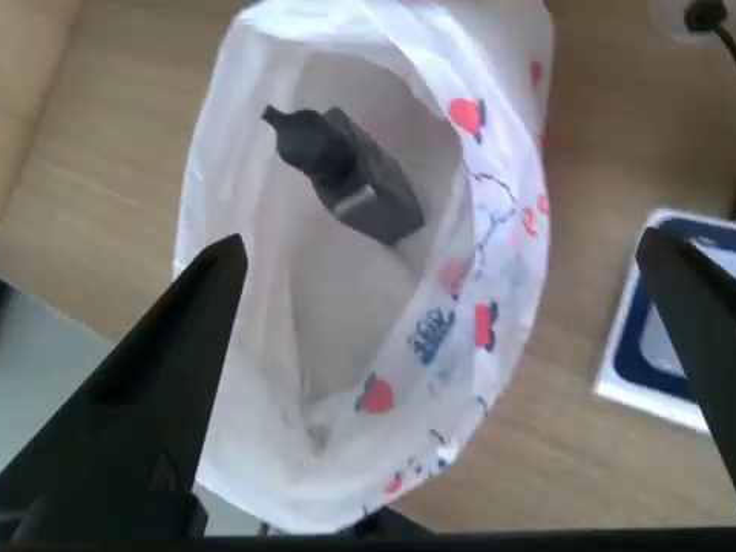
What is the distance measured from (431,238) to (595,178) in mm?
120

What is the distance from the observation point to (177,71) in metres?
0.503

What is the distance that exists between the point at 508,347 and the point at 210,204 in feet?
0.670

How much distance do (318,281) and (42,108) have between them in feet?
1.375

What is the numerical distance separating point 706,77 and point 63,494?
0.391 meters

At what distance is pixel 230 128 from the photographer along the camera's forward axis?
32.6 cm

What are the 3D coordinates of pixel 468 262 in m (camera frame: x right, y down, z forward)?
(0.071, -0.009, 0.347)

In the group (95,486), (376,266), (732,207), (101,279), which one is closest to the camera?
(95,486)

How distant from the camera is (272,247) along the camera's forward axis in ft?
1.255

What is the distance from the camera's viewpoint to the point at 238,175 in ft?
1.097

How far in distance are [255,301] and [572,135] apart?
0.254 m

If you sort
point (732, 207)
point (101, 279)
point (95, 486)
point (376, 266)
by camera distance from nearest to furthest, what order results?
point (95, 486) → point (732, 207) → point (376, 266) → point (101, 279)

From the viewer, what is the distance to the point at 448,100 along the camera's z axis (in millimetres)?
277

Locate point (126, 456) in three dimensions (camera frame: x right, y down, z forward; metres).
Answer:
(-0.033, 0.024, 0.070)

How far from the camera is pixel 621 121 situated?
328mm

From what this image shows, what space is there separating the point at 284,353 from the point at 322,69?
20.9cm

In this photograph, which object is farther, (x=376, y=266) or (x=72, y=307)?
(x=72, y=307)

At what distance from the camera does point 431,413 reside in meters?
0.325

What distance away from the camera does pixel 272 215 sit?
0.373 meters

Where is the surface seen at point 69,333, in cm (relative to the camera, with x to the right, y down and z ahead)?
(-91.0, 17.6, 158.3)

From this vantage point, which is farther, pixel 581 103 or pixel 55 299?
pixel 55 299

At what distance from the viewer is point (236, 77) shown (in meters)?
0.327

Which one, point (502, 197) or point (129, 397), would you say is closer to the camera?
point (129, 397)
